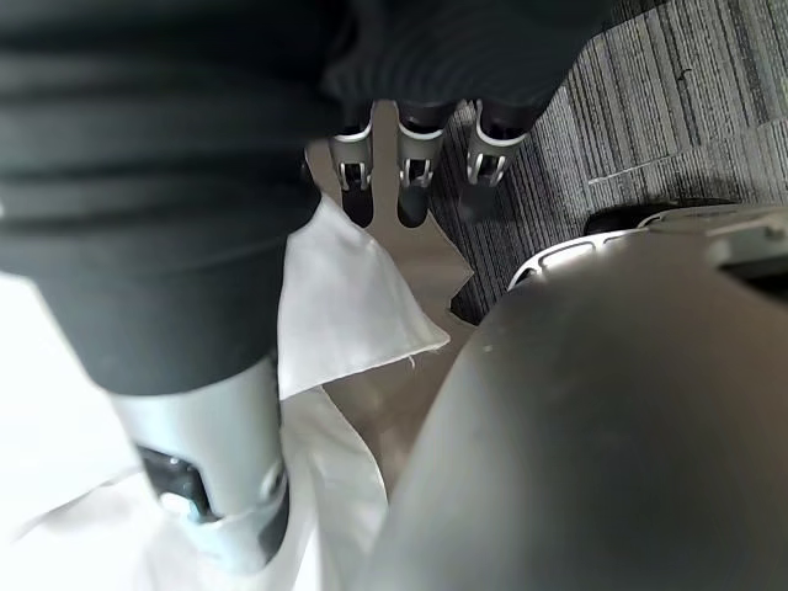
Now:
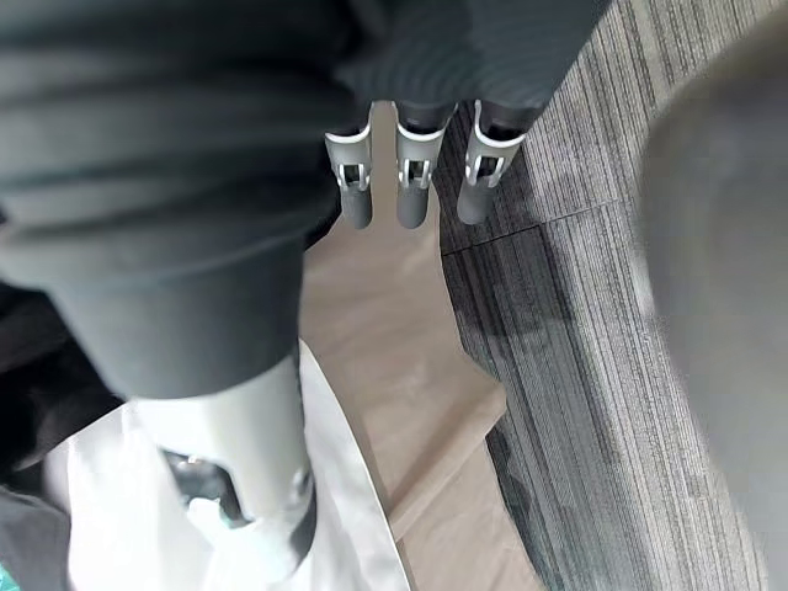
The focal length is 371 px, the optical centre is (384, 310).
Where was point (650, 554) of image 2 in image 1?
out of view
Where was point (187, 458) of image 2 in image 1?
on the gripper
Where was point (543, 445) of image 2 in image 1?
hidden
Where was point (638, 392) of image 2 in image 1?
hidden
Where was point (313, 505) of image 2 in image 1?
on the gripper
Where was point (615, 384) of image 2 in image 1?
hidden
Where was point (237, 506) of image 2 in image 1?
on the gripper
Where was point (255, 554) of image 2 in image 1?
on the gripper
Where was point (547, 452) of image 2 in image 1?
hidden
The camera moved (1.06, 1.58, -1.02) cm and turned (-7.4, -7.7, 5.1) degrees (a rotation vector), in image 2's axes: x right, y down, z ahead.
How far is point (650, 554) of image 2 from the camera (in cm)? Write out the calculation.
In image 1: out of view, so can't triangulate
Depth ≈ 68.0 cm
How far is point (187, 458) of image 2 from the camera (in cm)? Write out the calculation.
In image 1: it moves with the camera, so can't triangulate
Depth ≈ 6.6 cm
